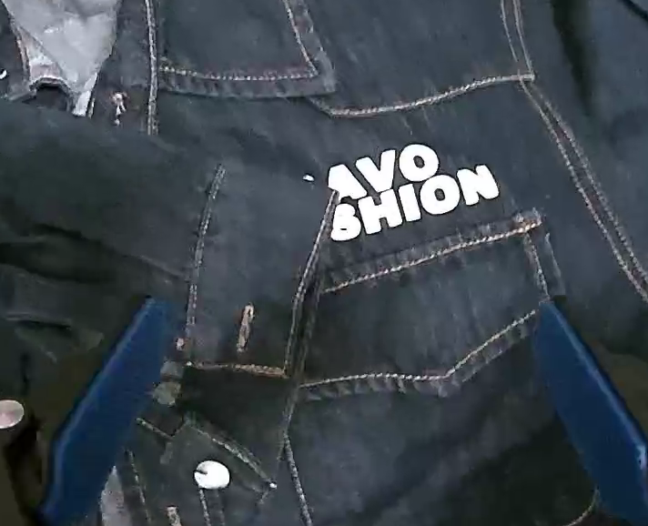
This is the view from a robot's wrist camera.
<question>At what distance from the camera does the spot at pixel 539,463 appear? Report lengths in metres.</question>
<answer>Roughly 0.200m</answer>
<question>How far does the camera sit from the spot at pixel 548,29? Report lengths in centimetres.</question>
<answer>Roughly 24.4cm</answer>
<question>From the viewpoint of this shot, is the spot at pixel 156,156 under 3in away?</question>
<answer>No</answer>
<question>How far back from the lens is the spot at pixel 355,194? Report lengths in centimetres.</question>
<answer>Roughly 21.2cm</answer>
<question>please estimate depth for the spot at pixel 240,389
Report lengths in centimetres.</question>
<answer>Roughly 20.9cm</answer>
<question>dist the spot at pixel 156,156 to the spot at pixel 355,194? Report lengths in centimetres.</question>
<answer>Roughly 7.7cm</answer>
